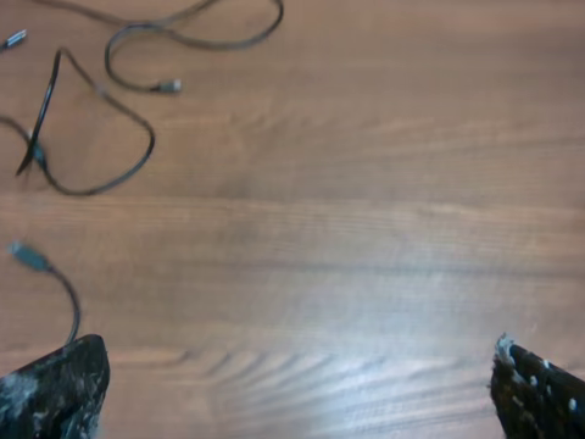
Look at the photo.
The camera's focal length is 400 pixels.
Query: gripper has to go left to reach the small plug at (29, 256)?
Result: Yes.
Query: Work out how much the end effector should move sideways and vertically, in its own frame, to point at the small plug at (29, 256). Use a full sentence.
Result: To line the gripper up with the small plug at (29, 256) in its own frame, it should move 28.4 centimeters left and 13.9 centimeters down.
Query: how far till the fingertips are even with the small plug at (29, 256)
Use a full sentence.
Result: Ignoring sideways offset, the small plug at (29, 256) is ahead of the fingertips along the gripper's pointing direction by 27.4 centimeters.
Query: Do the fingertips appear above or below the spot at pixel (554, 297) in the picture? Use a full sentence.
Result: The fingertips appear below the spot at pixel (554, 297) in the picture.
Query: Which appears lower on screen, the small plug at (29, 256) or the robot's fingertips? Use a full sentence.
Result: The robot's fingertips are lower in the frame.
